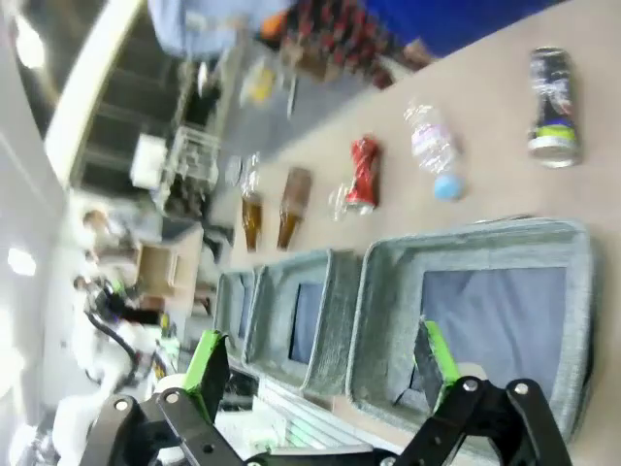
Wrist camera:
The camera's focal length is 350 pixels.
**Question:** Compare the depth of point (x=581, y=141) and point (x=177, y=169). Which is farther?
[a] point (x=581, y=141)
[b] point (x=177, y=169)
**Answer:** b

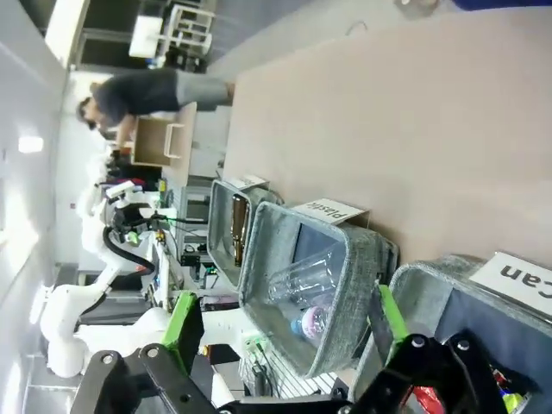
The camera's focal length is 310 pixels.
**Question:** Compare the depth of point (x=95, y=53) and point (x=40, y=11). Which is farther?
[a] point (x=95, y=53)
[b] point (x=40, y=11)
**Answer:** a

